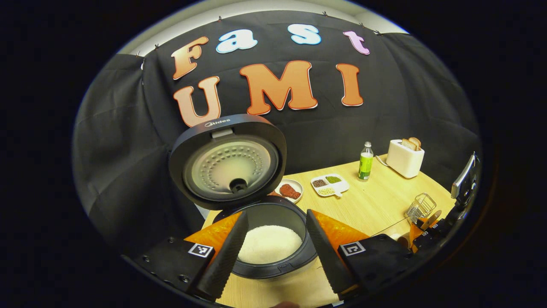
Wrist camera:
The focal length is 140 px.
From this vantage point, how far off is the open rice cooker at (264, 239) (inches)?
I'd estimate 12.7 in.
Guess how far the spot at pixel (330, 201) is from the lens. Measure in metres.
I'd say 0.500 m.
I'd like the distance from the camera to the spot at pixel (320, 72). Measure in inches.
Depth: 21.0 in.
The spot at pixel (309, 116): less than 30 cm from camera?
no
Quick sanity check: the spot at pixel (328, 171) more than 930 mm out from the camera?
no
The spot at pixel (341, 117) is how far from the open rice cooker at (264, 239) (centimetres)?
The distance is about 70.2 cm.
